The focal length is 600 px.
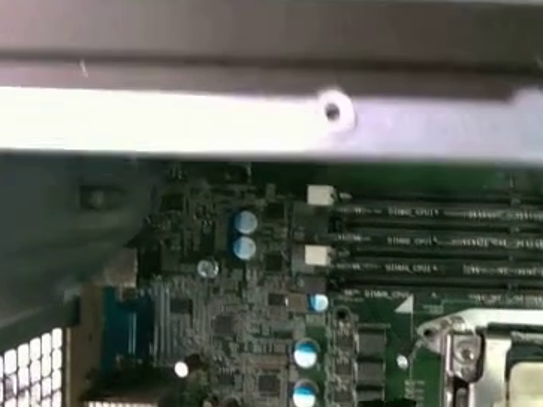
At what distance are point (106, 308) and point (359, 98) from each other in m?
0.171

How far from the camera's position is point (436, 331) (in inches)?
8.35

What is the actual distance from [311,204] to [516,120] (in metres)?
0.137

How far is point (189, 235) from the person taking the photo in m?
0.225

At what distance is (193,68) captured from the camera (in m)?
0.069

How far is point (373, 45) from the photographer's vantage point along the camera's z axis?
65 millimetres

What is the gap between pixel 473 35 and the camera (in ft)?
0.209

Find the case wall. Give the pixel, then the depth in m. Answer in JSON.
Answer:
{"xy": [352, 51], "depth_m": 0.066}

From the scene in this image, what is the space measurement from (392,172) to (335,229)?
1.17 inches

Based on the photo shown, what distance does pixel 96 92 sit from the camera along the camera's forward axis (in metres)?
0.070

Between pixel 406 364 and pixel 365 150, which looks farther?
pixel 406 364

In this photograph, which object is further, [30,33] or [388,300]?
[388,300]

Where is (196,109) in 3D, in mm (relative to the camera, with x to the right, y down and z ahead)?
(-8, -11, 69)

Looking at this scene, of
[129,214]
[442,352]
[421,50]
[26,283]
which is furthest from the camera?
[442,352]

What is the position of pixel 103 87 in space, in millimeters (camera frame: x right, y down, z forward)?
(-19, -13, 70)

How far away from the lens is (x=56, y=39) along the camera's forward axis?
0.071 m

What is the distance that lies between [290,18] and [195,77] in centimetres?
1.3

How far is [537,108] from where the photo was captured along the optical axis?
0.211 ft
